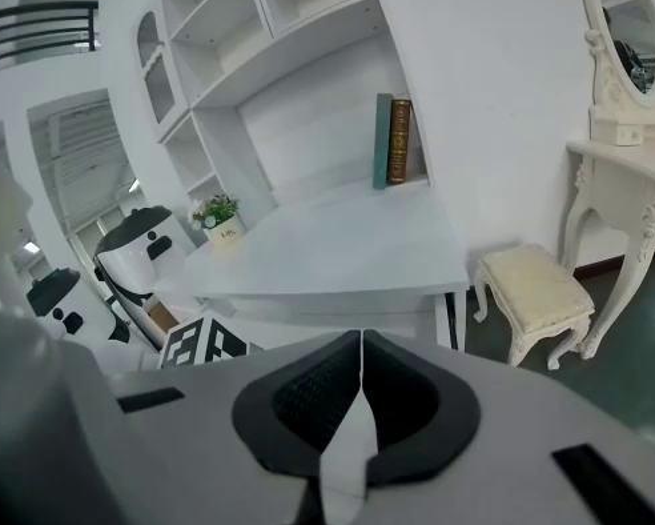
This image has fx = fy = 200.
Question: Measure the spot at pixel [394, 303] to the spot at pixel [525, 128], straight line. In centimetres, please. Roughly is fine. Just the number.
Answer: 77

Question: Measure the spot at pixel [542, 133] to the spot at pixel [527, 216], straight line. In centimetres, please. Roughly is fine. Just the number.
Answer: 34

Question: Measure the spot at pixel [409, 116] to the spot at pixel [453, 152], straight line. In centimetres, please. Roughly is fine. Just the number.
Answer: 30

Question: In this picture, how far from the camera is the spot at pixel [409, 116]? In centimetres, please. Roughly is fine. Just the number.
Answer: 39

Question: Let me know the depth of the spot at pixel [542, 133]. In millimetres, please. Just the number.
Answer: 374

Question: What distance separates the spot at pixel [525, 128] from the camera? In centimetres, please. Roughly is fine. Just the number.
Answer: 40

